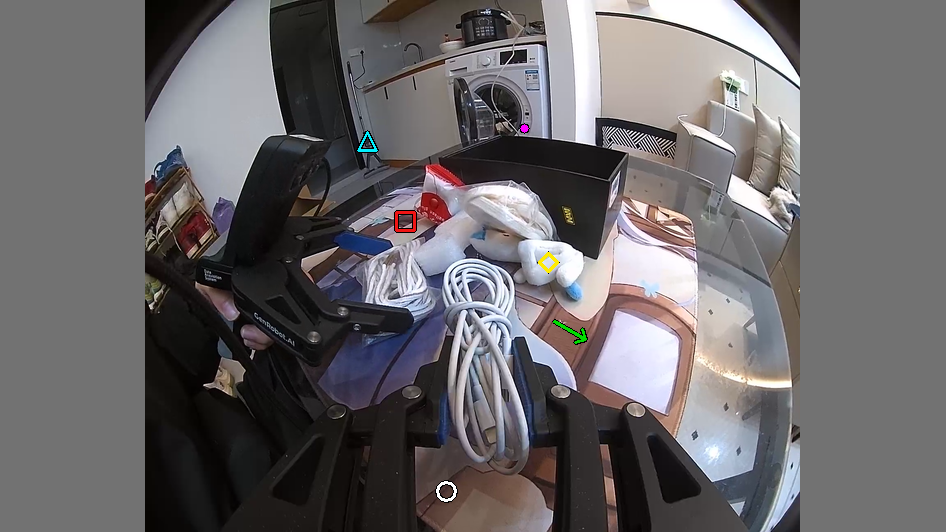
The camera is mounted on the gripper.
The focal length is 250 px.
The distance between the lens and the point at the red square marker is 12 in.
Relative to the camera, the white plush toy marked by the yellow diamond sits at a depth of 7 in.
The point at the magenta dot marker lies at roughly 43 in from the camera.
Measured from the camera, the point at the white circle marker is 4 in away.
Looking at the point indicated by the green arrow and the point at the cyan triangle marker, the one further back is the point at the cyan triangle marker.
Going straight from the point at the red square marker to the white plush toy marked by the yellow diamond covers 8 in.
